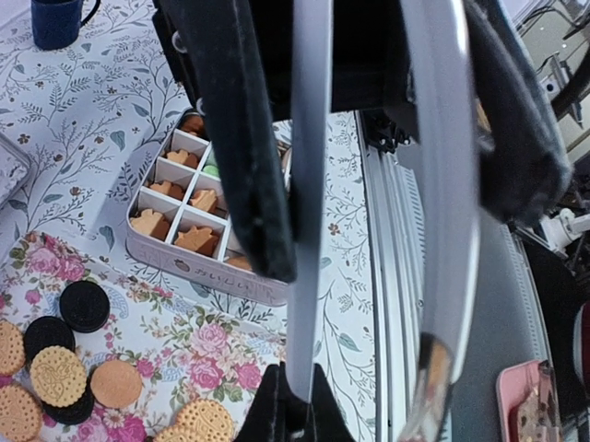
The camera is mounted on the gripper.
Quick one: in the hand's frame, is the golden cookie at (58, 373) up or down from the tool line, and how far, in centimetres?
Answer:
down: 9.6 centimetres
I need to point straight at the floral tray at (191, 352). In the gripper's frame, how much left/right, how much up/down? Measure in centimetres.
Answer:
left: 9.1 centimetres, down: 13.1 centimetres
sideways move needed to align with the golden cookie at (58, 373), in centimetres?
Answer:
left: 17.9 centimetres
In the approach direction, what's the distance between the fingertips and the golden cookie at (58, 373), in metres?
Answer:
0.042 metres
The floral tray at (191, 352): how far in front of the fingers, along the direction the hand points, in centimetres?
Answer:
11.4 centimetres
